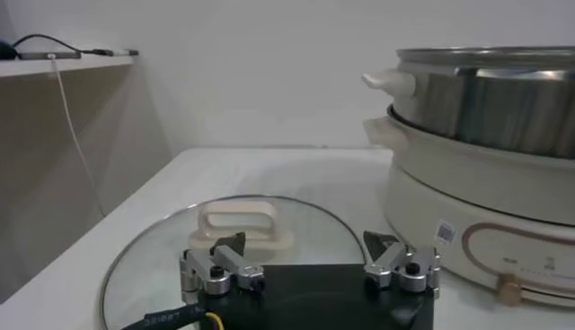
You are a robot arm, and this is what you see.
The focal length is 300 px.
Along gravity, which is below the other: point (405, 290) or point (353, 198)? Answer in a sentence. It's point (353, 198).
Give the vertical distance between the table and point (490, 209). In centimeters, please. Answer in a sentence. Its height is 9cm.
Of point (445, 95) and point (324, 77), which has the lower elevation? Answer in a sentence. Point (324, 77) is lower.
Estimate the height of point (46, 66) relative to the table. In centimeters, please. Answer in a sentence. It's 21cm up.
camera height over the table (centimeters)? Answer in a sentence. It's 23cm up.
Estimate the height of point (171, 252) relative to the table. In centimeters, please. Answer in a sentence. Its height is 0cm.
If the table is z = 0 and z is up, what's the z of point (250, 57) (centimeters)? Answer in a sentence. Its height is 20cm.
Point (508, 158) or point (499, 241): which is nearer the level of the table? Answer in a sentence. It's point (499, 241).
